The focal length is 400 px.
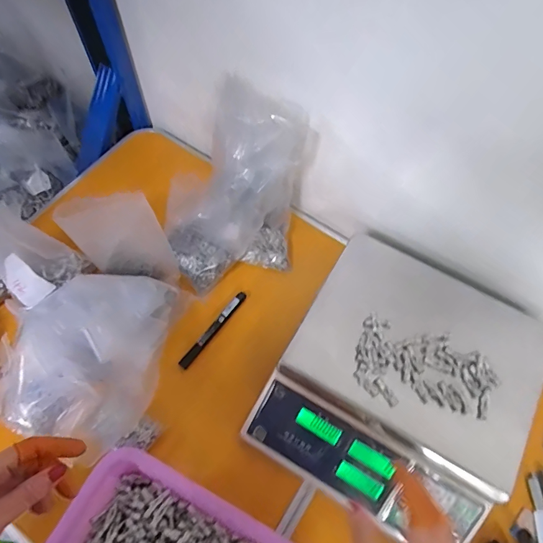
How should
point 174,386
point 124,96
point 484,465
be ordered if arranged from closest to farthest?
point 484,465 → point 174,386 → point 124,96

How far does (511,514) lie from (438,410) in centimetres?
19.5

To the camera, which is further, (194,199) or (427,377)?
(194,199)

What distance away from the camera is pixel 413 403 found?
0.482 meters

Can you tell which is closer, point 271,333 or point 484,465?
point 484,465

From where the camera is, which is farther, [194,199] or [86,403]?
[194,199]

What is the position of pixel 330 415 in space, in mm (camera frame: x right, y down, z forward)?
(72, 176, 495)

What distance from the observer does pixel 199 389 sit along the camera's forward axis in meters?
0.585

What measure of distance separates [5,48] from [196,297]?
0.642m

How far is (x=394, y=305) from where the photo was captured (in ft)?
1.701

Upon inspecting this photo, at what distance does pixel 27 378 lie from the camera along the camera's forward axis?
1.700ft

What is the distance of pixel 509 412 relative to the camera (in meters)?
0.472

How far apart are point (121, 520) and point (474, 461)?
0.410m

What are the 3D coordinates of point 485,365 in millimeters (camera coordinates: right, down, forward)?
(259, 113, 490)

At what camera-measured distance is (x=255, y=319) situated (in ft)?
2.051

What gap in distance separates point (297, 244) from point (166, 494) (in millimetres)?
395

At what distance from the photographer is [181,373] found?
580 millimetres

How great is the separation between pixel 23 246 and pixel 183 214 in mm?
217

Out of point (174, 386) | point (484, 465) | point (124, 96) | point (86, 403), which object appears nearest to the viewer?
point (484, 465)

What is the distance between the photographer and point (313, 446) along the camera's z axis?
1.657ft

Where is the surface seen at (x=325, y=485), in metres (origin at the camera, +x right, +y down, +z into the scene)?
(0.067, 0.267, 0.504)

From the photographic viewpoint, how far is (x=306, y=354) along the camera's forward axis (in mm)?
496

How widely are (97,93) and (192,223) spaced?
12.41 inches
